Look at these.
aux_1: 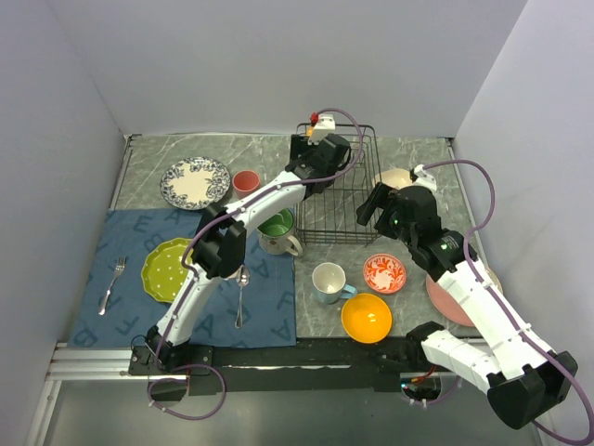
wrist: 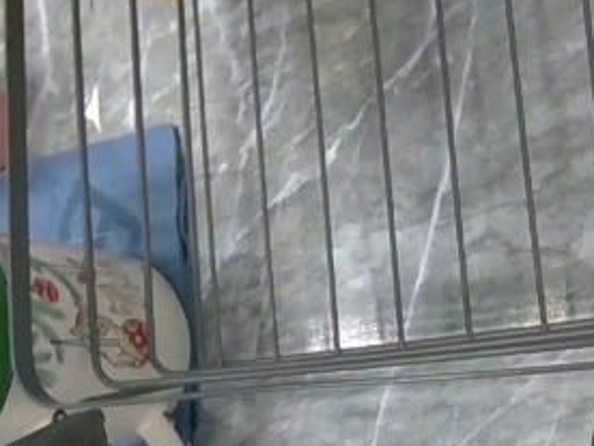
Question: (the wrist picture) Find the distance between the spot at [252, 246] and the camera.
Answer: Roughly 419 millimeters

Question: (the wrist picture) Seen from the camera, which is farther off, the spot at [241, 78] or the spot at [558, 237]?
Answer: The spot at [241, 78]

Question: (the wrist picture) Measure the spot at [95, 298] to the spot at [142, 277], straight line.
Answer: Roughly 46 millimeters

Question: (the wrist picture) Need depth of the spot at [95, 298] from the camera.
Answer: Roughly 372 millimeters

